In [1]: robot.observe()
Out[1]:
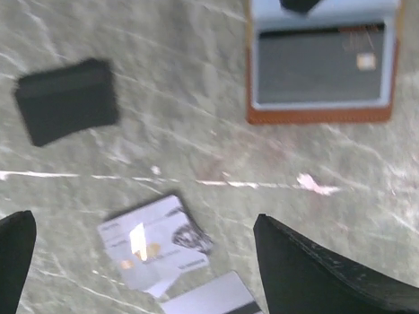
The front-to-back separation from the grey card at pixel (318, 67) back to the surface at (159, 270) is 57 mm.
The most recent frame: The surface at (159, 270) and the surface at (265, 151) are 144 mm apart.
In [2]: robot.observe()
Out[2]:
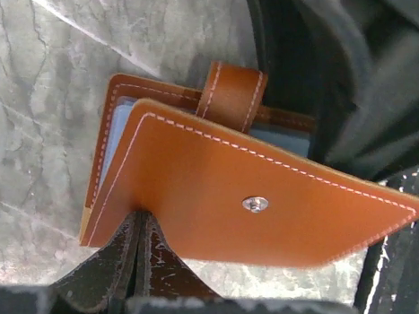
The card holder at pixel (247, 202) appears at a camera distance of 138 mm.
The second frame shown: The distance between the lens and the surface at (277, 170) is 128 mm.
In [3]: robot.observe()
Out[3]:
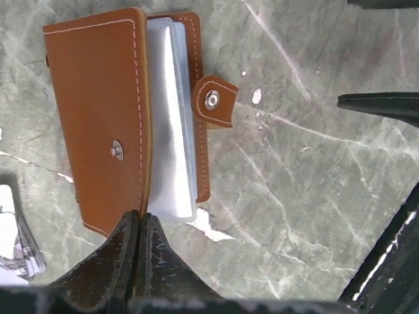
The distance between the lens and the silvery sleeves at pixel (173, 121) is 171 mm.
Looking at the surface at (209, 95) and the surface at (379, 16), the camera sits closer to the surface at (209, 95).
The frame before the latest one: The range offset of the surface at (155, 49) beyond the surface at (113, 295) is 94 mm.
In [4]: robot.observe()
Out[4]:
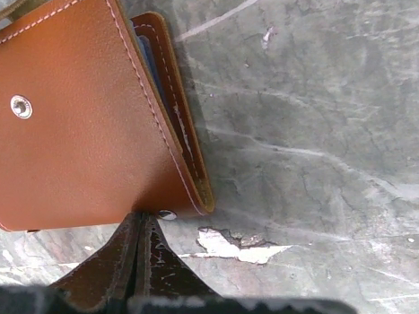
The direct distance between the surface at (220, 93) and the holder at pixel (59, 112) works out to 55 mm.
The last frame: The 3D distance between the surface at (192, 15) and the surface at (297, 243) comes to 84 mm.
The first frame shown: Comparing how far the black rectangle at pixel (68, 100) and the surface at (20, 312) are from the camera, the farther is the surface at (20, 312).
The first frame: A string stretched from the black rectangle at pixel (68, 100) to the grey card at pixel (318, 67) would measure 204 mm.
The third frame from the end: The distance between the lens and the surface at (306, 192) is 137 mm.
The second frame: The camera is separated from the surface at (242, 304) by 33 mm.
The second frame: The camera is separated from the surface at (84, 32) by 151 mm.
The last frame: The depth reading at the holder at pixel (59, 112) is 129 mm.
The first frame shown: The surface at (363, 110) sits 300 mm from the camera.
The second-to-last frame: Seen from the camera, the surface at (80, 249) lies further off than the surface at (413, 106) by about 66 mm.
